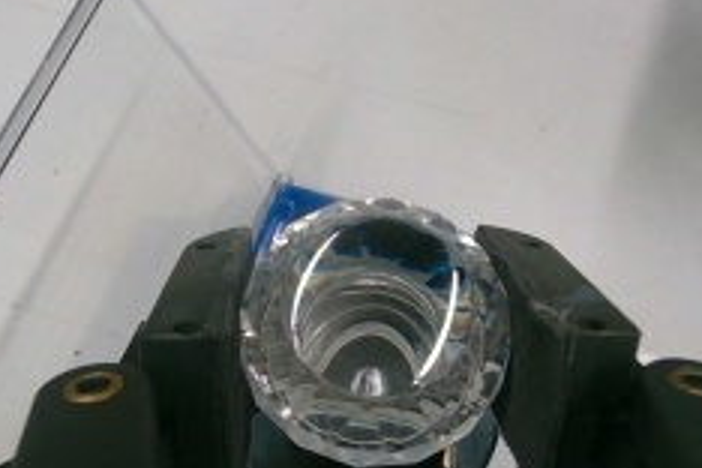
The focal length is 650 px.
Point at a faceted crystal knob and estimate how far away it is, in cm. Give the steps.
Position in the image: (376, 340)
Opposite edges: (365, 203), (385, 463)
Size in pixels = √((385 − 365)² + (463 − 203)²) = 261 px
True size ≈ 4.0 cm
Depth = focal length × true size ÷ size in pixels = 650 × 4.0 ÷ 261 = 10.0 cm
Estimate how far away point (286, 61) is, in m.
0.252
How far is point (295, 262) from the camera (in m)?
0.100
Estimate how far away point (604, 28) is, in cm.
24.8
